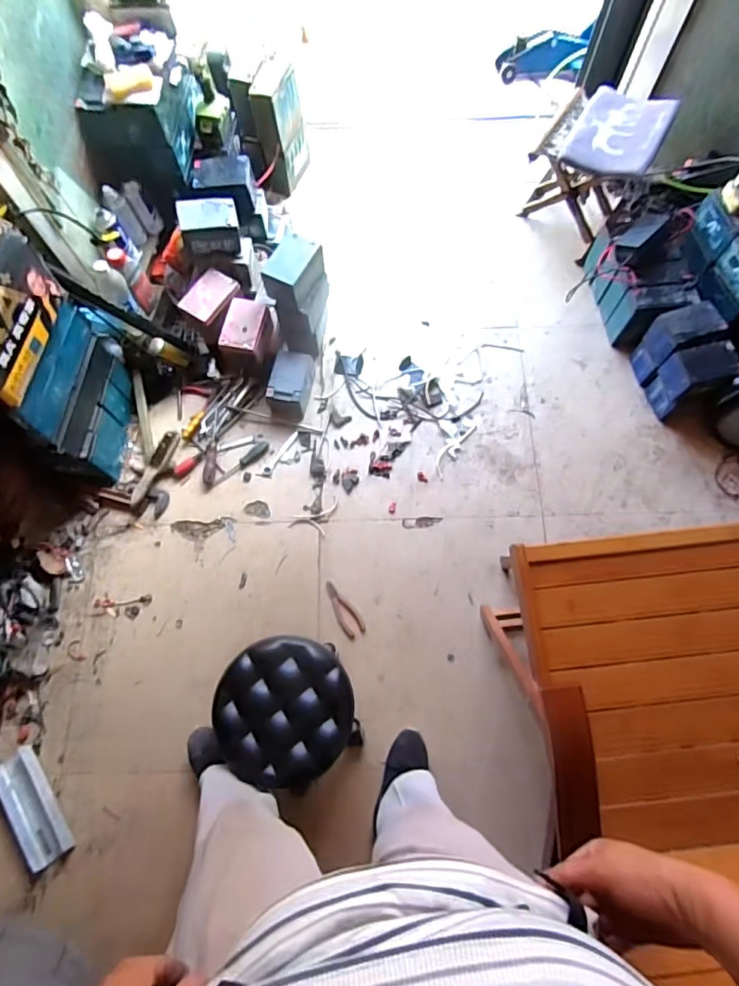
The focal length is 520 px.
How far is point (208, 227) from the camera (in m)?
1.37
